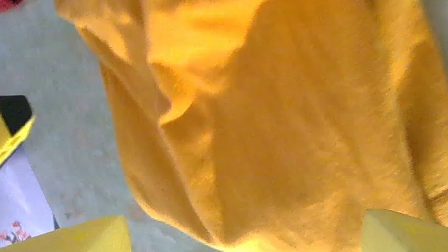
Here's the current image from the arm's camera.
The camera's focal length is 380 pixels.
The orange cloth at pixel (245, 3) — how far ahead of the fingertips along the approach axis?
About 0.078 meters.
